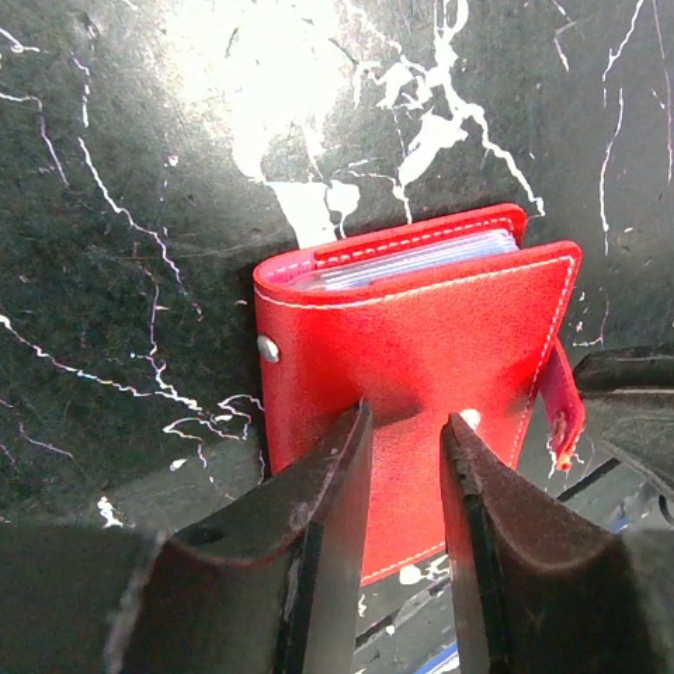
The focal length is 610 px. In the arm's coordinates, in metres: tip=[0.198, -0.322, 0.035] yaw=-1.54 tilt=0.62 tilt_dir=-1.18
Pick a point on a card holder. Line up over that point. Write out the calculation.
Card holder: pixel (431, 343)
Spot straight below the gripper: (396, 410)
Error right in the image: about 0.009 m
Error up in the image: about 0.018 m
Image right, in the arm's axes = (cos(yaw), sin(yaw)) = (cos(-1.54), sin(-1.54)) = (0.031, -1.000)
Image up, in the arm's axes = (-sin(yaw), cos(yaw)) = (1.000, 0.031)
Move = error right * image right + error up * image up = 0.009 * (0.031, -1.000) + 0.018 * (1.000, 0.031) = (0.018, -0.008) m
New position = tip + move = (0.198, -0.322) + (0.018, -0.008) = (0.216, -0.330) m
Distance to move = sqrt(0.018^2 + (-0.008)^2) = 0.01970 m
Already lined up (within 0.02 m)? 0.01970 < 0.02, so yes
